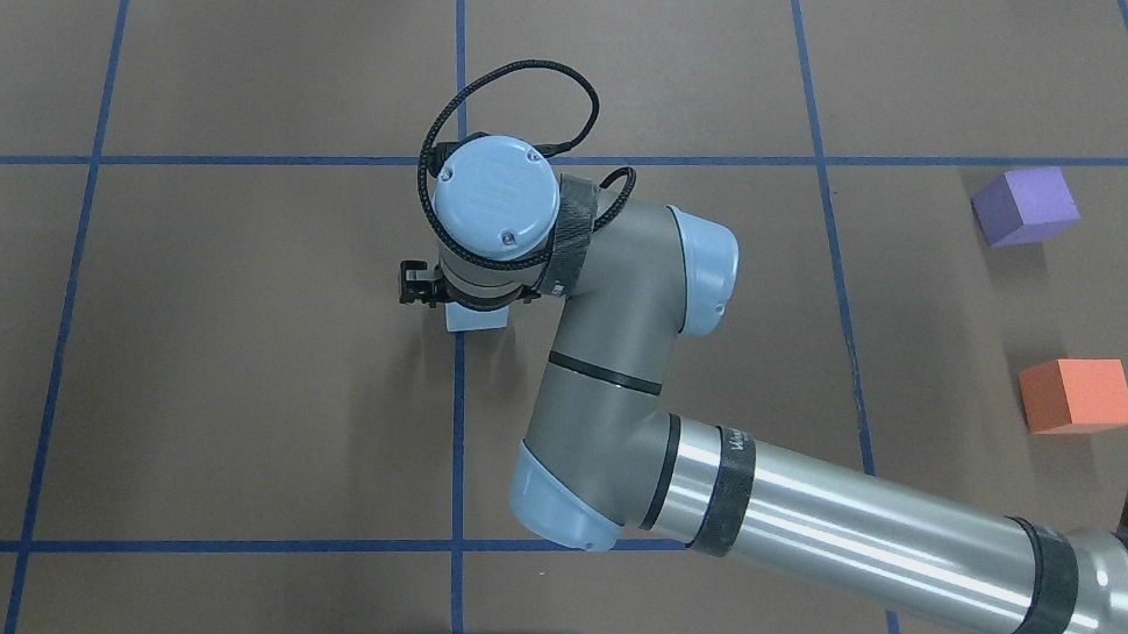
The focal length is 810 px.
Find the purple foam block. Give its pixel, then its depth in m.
(1020, 205), 0.821 m
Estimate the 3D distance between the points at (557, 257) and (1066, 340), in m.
0.660
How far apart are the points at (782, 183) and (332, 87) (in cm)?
51.6
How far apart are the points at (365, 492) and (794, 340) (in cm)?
45.5
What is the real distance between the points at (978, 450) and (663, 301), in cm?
51.0
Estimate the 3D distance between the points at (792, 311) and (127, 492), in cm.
68.2
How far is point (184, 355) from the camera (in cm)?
81.9
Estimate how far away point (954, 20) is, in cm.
97.8
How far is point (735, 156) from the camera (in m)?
0.904
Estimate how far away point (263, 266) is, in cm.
85.5
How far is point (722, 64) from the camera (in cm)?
94.4
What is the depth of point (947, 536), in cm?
46.9
